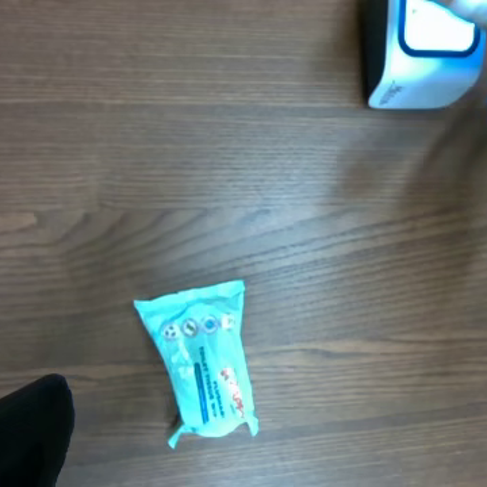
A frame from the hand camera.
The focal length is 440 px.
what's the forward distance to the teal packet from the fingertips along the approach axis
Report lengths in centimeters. Roughly 19.9 centimeters
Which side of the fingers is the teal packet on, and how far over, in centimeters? 7.1 centimeters to the left
